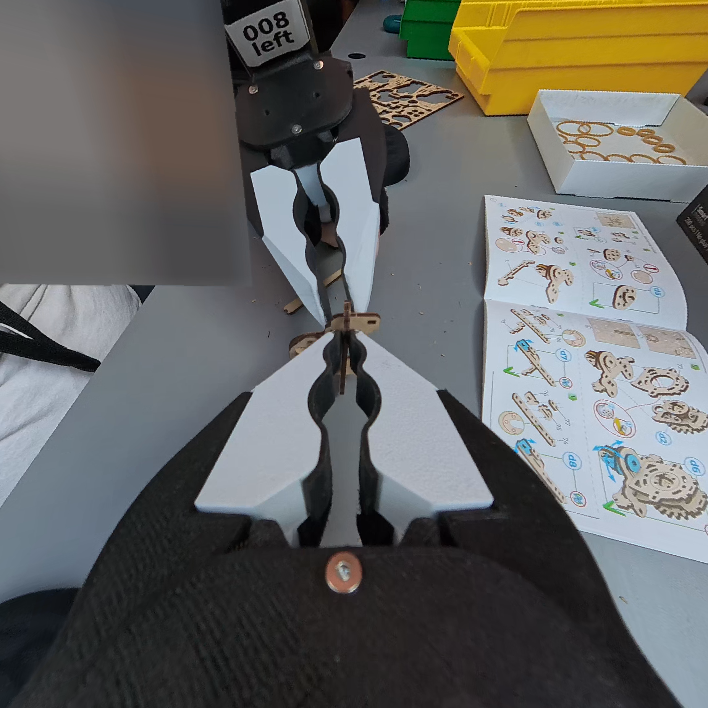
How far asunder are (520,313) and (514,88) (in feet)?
1.211

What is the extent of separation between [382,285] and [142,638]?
0.783ft

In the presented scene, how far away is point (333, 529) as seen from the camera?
15.6cm

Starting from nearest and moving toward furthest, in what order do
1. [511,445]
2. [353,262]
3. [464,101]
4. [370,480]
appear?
[370,480]
[353,262]
[511,445]
[464,101]

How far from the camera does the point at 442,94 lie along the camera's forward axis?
0.480m

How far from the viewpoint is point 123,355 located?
21.5 cm

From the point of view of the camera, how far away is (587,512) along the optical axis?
16.0cm

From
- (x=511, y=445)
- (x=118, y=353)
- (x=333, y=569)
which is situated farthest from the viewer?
(x=118, y=353)

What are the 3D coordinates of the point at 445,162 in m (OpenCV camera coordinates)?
(0.106, -0.224, 0.366)

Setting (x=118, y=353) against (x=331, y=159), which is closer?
(x=331, y=159)

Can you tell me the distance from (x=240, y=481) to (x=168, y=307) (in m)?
0.220

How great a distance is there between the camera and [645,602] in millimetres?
141

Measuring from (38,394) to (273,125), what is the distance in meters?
0.270

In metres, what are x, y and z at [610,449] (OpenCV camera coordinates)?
(0.147, 0.055, 0.178)

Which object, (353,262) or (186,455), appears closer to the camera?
(186,455)

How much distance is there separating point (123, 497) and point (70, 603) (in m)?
0.046

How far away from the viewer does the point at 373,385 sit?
0.323ft

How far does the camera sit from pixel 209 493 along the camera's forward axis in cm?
6.5

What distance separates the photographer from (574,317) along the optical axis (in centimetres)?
23.0

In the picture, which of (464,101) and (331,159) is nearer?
(331,159)

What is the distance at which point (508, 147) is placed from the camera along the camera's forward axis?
384mm

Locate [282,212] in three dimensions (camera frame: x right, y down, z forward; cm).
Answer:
(-4.0, -7.7, 16.9)

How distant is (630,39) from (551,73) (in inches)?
3.21
